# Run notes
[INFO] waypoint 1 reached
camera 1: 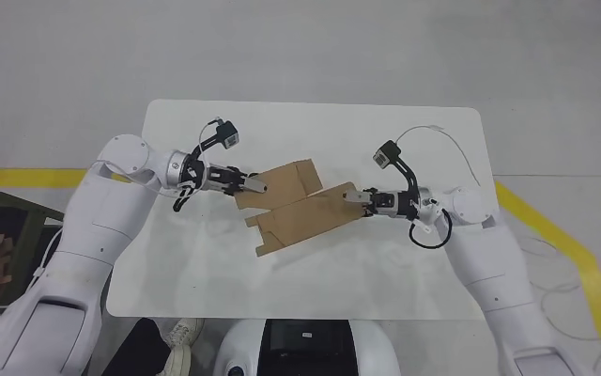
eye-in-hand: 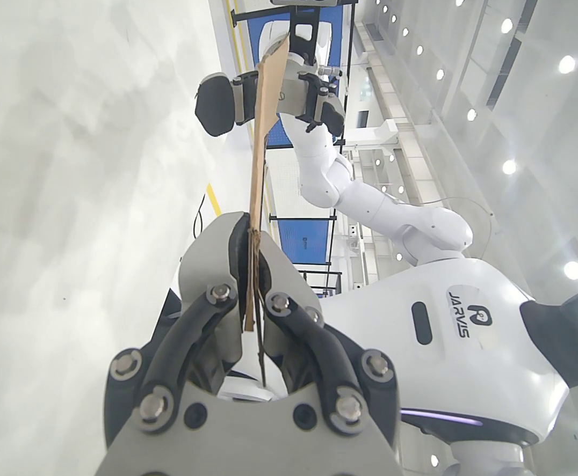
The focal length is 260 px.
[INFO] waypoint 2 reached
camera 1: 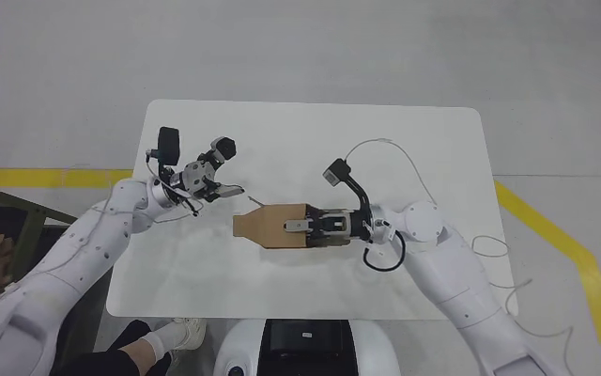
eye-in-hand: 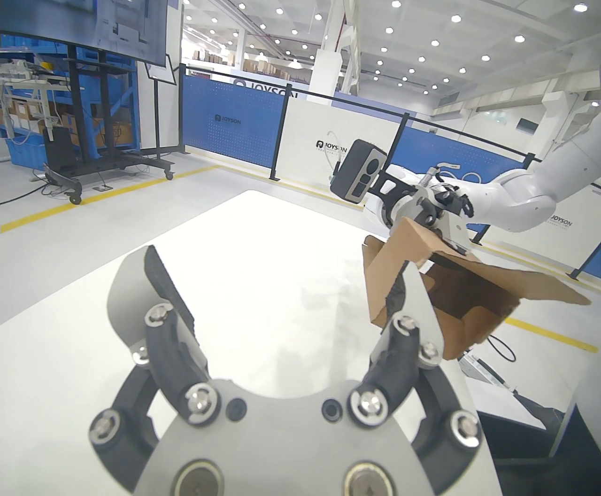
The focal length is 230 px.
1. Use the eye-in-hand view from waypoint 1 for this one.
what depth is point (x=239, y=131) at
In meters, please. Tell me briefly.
The camera is 2.885 m from point (x=239, y=131).
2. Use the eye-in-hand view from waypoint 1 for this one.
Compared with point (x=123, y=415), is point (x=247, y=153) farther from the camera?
Yes.
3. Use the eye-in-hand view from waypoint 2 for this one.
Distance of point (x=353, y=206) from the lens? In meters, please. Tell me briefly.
3.143 m, roughly.
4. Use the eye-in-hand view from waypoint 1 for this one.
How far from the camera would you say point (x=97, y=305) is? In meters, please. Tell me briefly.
About 0.244 m.
